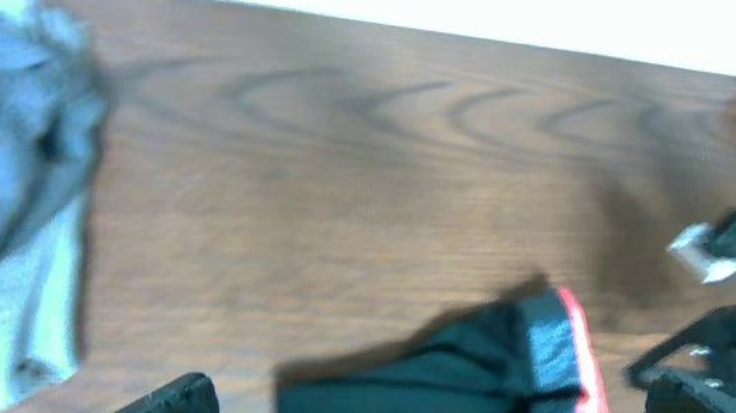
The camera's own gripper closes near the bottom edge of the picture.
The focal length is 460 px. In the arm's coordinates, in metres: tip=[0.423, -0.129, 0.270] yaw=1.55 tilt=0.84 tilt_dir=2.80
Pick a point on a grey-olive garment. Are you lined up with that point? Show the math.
Grey-olive garment: at (42, 100)
Going straight down, the gripper lands at: (310, 389)
Error right in the image ≈ -0.189 m
Error up in the image ≈ 0.172 m
Image right, in the arm's axes = (cos(yaw), sin(yaw)) = (cos(1.55), sin(1.55)) = (0.021, 1.000)
Image up, in the arm's axes = (-sin(yaw), cos(yaw)) = (-1.000, 0.021)
Move = error right × image right + error up × image up = -0.189 × (0.021, 1.000) + 0.172 × (-1.000, 0.021) = (-0.176, -0.185) m
Target = tip + move = (0.423, -0.129) + (-0.176, -0.185) = (0.247, -0.314) m
Distance to move = √((-0.176)² + (-0.185)²) = 0.255 m
Lined up (within 0.02 m)? 0.255 ≥ 0.02, so no
